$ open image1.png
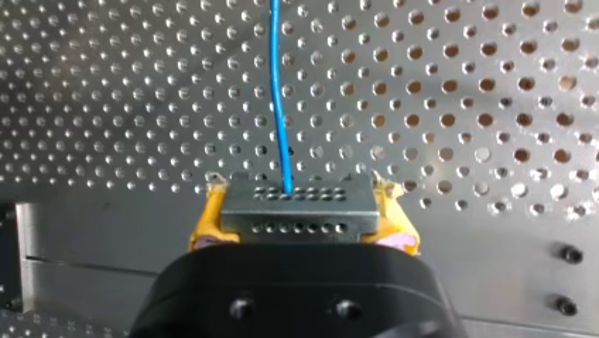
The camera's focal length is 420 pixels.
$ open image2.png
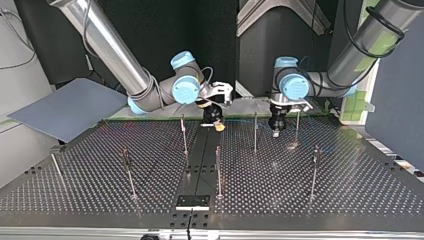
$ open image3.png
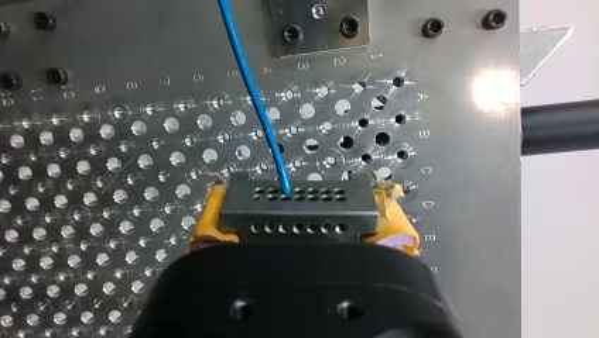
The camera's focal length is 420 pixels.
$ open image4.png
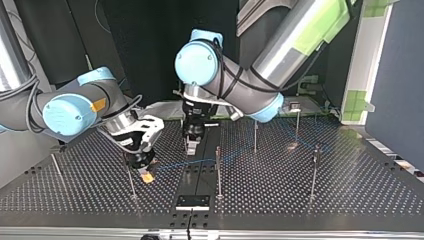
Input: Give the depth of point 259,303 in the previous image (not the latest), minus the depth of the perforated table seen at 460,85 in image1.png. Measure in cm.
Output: -18.0
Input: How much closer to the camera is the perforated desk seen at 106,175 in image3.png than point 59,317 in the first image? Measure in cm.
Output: 11.6
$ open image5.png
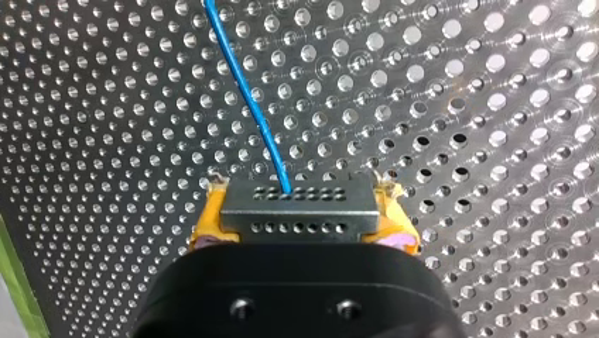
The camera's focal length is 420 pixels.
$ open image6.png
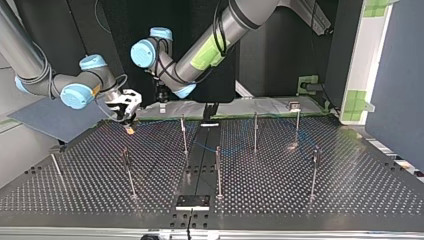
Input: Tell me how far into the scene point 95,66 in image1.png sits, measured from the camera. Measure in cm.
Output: 34.5
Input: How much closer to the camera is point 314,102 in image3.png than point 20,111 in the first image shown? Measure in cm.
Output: 11.6
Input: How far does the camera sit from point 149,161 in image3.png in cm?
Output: 25.9
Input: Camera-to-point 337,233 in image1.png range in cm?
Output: 11.4
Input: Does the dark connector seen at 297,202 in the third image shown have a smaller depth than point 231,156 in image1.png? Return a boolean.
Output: True
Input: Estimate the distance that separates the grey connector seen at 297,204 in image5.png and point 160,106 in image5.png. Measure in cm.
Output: 23.7
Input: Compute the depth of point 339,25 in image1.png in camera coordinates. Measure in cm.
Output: 27.4
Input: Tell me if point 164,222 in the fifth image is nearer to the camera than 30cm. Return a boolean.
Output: False
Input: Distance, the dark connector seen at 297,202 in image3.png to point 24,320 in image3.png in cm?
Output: 27.1
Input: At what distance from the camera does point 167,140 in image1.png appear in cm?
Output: 32.8
